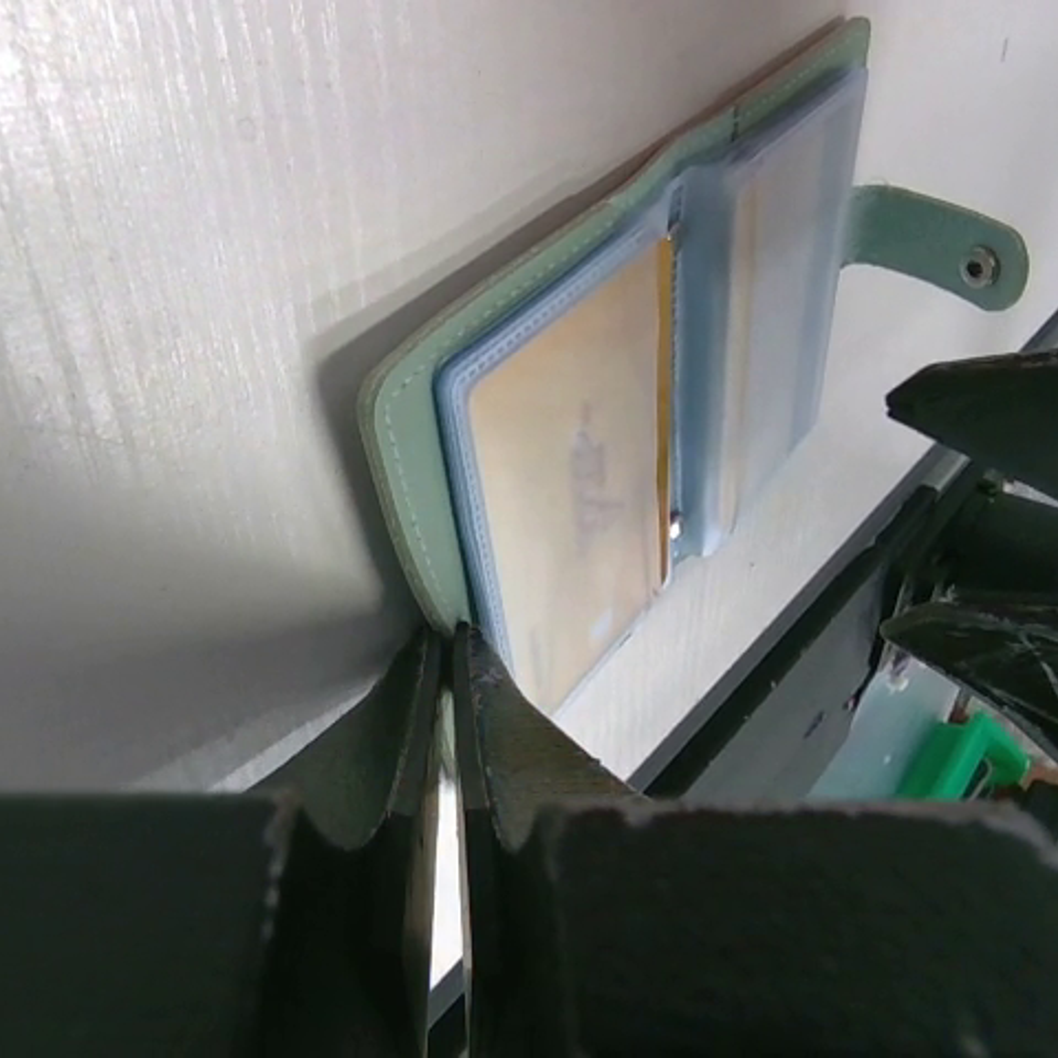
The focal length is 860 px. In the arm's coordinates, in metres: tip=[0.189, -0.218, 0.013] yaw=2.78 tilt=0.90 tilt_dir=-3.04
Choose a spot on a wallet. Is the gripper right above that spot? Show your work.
Wallet: at (578, 428)
Where the gripper would land: (436, 637)
Gap right in the image ~ 0.030 m
Gap up in the image ~ 0.032 m
Image right, in the arm's axes = (cos(yaw), sin(yaw)) = (cos(2.78), sin(2.78)) = (-0.935, 0.354)
Image up, in the arm's axes = (-sin(yaw), cos(yaw)) = (-0.354, -0.935)
Move = gap right * image right + gap up * image up = 0.030 * (-0.935, 0.354) + 0.032 * (-0.354, -0.935) = (-0.039, -0.019) m
New position = tip + move = (0.189, -0.218) + (-0.039, -0.019) = (0.150, -0.237) m
Length of the move = sqrt((-0.039)**2 + (-0.019)**2) = 0.043 m
Lined up (within 0.02 m)? 0.043 >= 0.02, so no
